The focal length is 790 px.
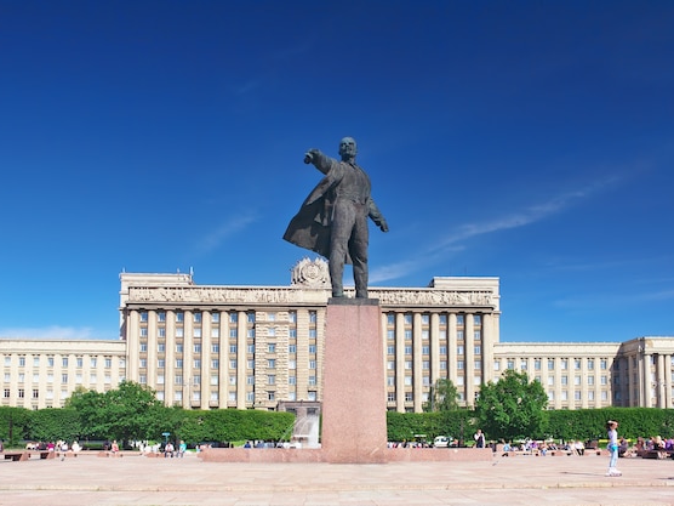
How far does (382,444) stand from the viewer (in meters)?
21.0

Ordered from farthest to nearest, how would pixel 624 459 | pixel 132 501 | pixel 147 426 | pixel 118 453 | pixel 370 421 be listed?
pixel 147 426, pixel 118 453, pixel 624 459, pixel 370 421, pixel 132 501

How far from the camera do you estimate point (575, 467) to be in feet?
82.1

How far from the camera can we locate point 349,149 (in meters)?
22.9

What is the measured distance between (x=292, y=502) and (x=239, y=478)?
4108 mm

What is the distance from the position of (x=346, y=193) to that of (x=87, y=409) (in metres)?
57.1

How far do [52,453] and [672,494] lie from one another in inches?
1489

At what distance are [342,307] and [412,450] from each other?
16.7ft

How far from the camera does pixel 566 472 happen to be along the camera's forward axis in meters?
20.9

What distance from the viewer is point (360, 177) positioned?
74.8 ft

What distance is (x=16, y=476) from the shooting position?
20.3m

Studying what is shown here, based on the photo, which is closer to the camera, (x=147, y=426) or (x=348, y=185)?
(x=348, y=185)

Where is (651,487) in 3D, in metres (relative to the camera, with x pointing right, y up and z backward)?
(6.09, -4.53, -15.49)

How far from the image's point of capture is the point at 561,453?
2055 inches

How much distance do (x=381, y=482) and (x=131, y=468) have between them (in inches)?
394

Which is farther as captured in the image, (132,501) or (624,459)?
(624,459)

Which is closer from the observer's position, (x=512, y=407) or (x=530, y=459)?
(x=530, y=459)

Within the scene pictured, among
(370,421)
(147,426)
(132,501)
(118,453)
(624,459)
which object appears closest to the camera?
(132,501)

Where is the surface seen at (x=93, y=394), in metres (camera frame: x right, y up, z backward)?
(-22.59, -13.18, -73.51)

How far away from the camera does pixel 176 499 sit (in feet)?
42.9

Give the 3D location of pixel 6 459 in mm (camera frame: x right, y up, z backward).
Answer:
(-17365, -10832, -41496)

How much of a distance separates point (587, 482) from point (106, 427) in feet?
205

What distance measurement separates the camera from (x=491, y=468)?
2044cm
